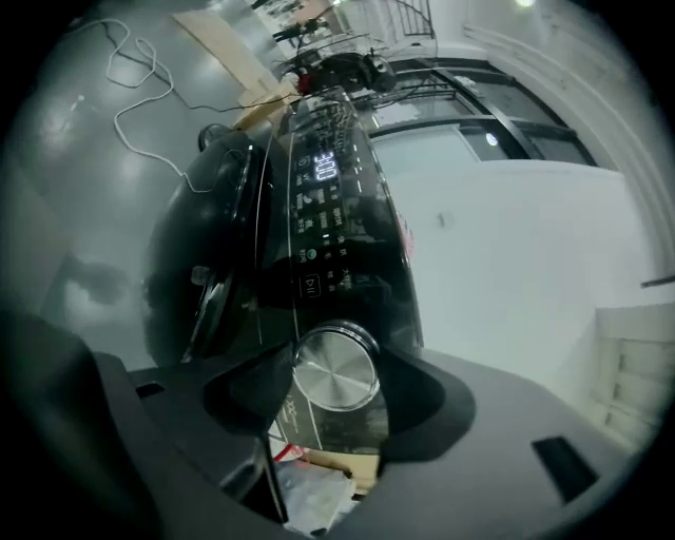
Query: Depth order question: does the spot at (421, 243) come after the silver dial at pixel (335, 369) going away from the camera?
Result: Yes.
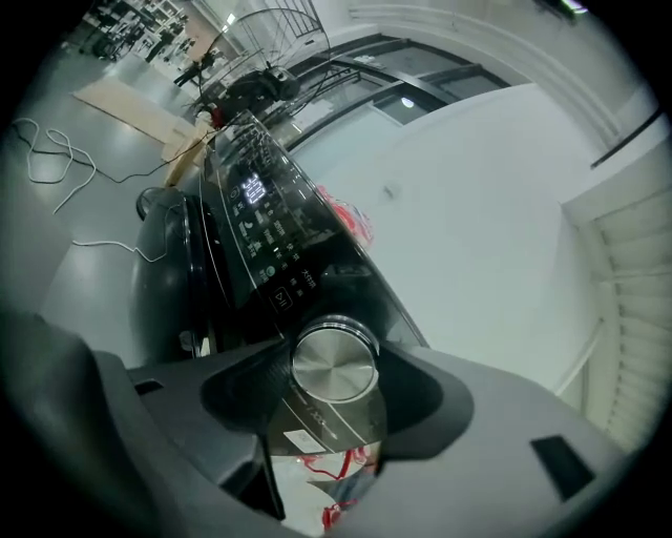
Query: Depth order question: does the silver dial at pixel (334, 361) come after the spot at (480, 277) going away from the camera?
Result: No.
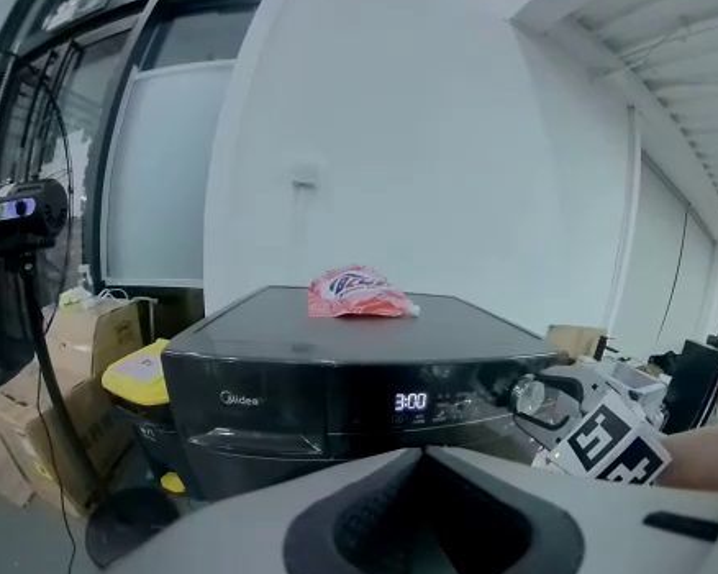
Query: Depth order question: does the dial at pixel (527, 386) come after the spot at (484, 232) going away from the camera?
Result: No.
